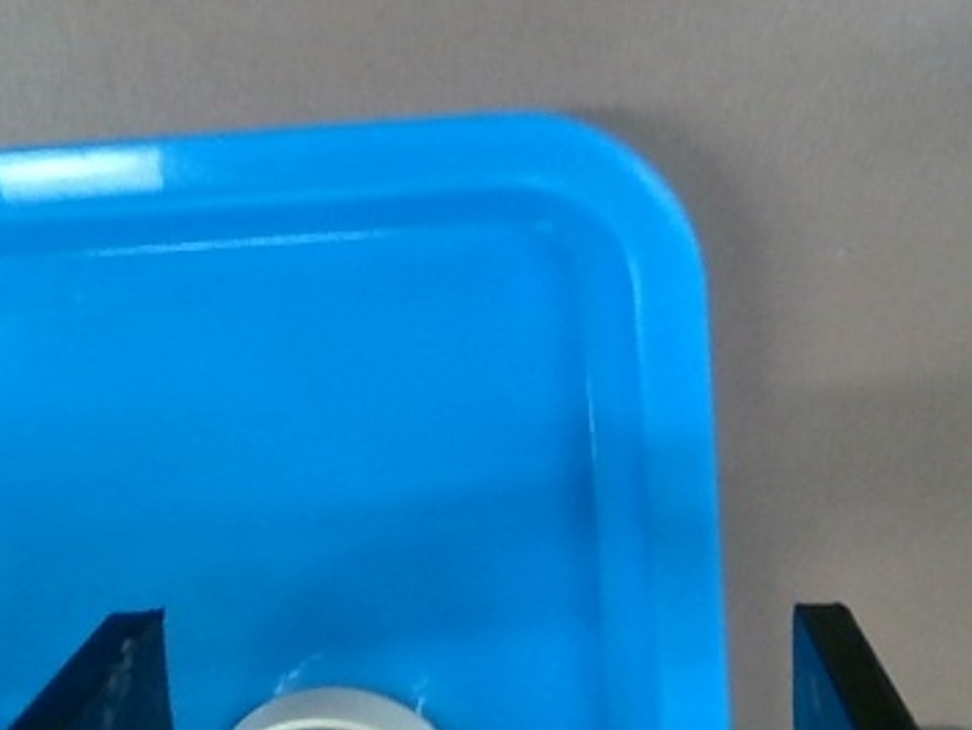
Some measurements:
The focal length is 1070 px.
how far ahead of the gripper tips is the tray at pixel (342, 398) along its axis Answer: 0.078 metres forward.
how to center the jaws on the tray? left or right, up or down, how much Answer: Just 0.035 metres to the left and 0.015 metres up.
